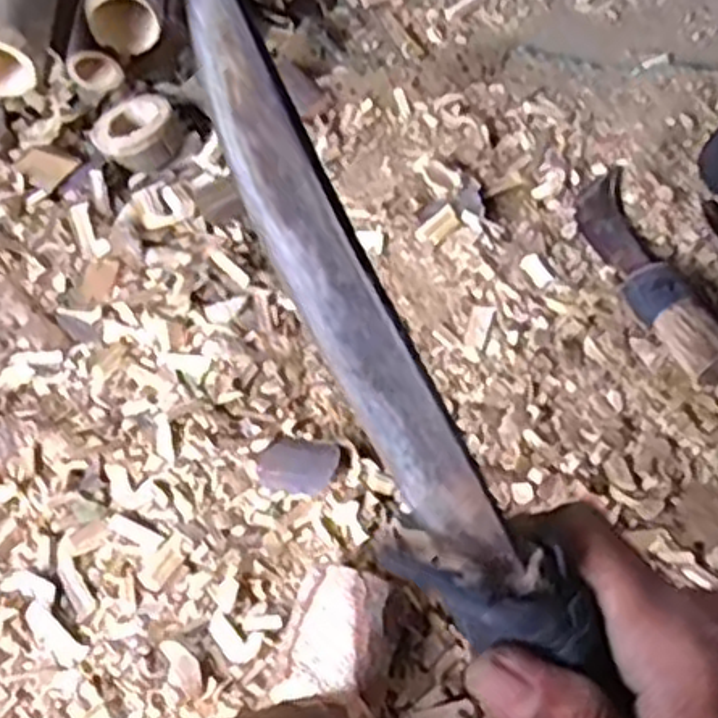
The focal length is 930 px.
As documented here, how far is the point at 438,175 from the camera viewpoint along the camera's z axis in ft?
2.78

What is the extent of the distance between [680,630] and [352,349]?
0.12m

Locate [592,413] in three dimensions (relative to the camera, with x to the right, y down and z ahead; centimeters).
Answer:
(18.6, 4.4, 74.1)

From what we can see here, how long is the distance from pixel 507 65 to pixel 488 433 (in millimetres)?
420

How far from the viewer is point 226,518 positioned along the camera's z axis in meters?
0.69

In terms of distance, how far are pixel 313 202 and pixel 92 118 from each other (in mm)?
755

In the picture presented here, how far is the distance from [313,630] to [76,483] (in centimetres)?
22.6

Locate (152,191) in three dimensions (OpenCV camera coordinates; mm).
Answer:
(-182, -147, 821)

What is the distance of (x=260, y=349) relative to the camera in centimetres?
76.4

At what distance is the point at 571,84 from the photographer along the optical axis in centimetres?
93.9

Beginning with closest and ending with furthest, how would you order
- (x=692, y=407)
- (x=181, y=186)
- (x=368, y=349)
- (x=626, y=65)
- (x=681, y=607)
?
1. (x=368, y=349)
2. (x=681, y=607)
3. (x=692, y=407)
4. (x=181, y=186)
5. (x=626, y=65)

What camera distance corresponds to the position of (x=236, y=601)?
654 mm

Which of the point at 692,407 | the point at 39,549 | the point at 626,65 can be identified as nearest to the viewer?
the point at 39,549

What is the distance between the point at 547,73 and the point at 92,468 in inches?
23.27

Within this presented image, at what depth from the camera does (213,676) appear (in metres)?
0.62

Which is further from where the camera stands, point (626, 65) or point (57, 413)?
point (626, 65)

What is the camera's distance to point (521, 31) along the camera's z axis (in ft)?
3.21

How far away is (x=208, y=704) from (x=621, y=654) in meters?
0.42

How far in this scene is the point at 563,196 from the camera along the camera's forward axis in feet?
2.81

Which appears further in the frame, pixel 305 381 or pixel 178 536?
pixel 305 381

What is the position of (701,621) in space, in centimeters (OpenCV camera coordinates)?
(9.5, 7.3, 25.7)

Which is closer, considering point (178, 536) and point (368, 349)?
point (368, 349)

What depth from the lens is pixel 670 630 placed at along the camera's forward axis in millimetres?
256
